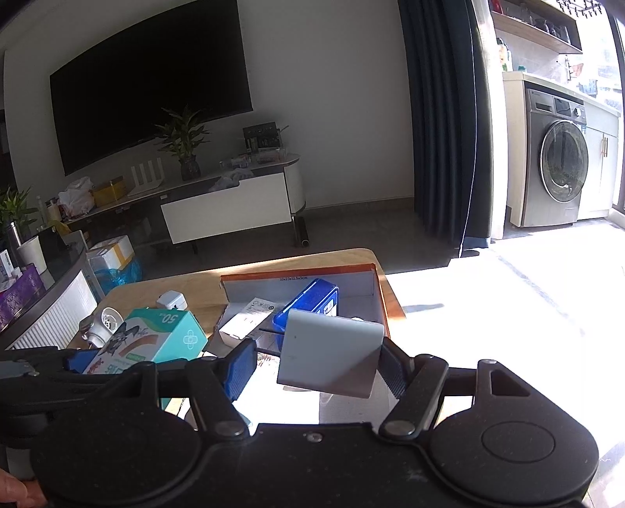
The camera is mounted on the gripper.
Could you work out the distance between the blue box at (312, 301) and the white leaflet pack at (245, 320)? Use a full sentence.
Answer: Measured point to point, the blue box at (312, 301) and the white leaflet pack at (245, 320) are 3.7 inches apart.
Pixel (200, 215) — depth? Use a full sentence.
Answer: The distance between the lens and pixel (200, 215) is 47.9 inches.
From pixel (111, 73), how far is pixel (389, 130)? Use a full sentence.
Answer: As the crow flies, pixel (111, 73) to pixel (389, 130) is 65.9 inches.
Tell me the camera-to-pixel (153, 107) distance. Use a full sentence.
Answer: Pixel (153, 107) has a depth from the camera of 47.9 inches.
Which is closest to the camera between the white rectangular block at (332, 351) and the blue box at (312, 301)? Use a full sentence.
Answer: In this photo, of the white rectangular block at (332, 351) and the blue box at (312, 301), the one closer to the camera is the white rectangular block.
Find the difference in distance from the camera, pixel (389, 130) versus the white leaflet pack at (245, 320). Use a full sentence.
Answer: Relative to the white leaflet pack at (245, 320), pixel (389, 130) is further back by 43.3 inches.
